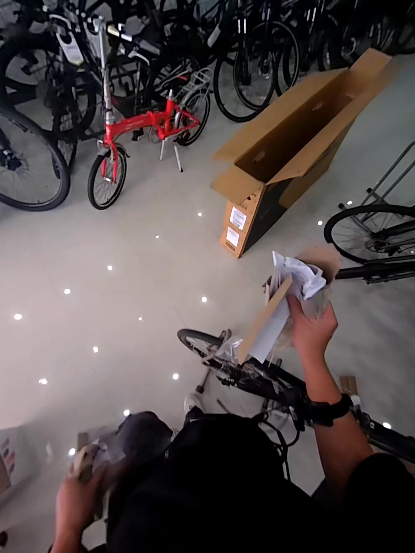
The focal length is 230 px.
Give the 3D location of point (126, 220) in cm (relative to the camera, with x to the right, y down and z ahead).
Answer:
(-73.8, -51.5, 212.8)

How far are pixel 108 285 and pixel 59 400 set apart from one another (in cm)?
109.2

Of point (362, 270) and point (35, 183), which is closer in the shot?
point (362, 270)

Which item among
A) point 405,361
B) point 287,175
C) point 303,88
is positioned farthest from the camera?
point 405,361

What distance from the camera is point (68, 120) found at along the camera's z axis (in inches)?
73.15

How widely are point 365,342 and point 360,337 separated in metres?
0.04

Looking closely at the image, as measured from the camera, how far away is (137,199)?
6.972 ft

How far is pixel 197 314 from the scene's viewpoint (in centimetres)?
173.1

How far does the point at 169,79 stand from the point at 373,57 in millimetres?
1441

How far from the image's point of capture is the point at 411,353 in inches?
67.94

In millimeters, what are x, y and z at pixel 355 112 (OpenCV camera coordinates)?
(817, -905, 1282)

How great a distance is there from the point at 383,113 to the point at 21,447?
322.5 centimetres

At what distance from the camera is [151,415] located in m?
0.85

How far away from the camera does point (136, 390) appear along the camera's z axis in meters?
1.57

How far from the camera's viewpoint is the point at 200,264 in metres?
1.84

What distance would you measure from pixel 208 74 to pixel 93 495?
9.604ft

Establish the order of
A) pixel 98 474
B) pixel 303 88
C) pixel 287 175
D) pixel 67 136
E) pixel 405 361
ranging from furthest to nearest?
pixel 67 136
pixel 405 361
pixel 303 88
pixel 287 175
pixel 98 474

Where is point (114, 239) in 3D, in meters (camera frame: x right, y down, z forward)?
(-0.854, -0.340, 2.141)

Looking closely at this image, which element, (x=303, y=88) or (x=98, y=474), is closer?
(x=98, y=474)

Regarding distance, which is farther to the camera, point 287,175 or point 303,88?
point 303,88

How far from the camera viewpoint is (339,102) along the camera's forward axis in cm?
172.3

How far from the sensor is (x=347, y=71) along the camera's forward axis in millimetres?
1635

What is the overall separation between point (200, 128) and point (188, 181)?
61.7 centimetres
